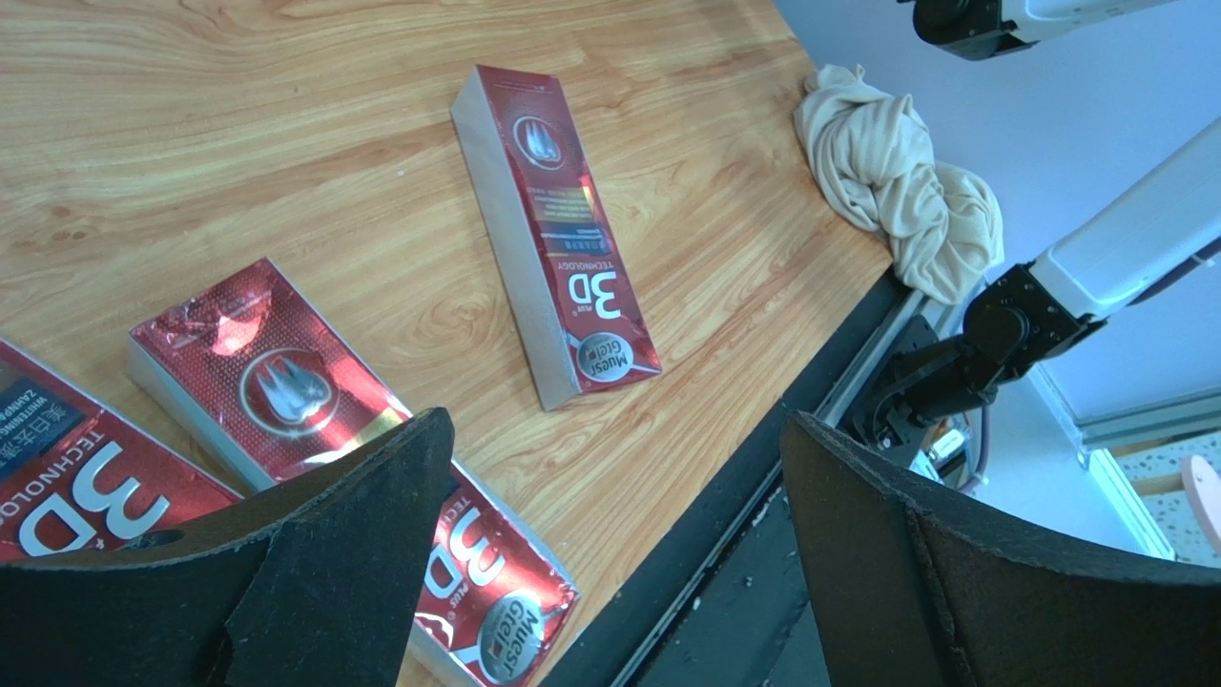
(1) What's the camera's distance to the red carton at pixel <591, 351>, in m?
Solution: Estimated at 0.321 m.
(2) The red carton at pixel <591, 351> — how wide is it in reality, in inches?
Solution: About 2.6 in.
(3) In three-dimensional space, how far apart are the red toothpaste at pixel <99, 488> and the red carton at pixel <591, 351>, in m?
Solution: Straight line: 0.201 m.
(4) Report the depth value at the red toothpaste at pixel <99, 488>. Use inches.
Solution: It's about 7.6 in away.
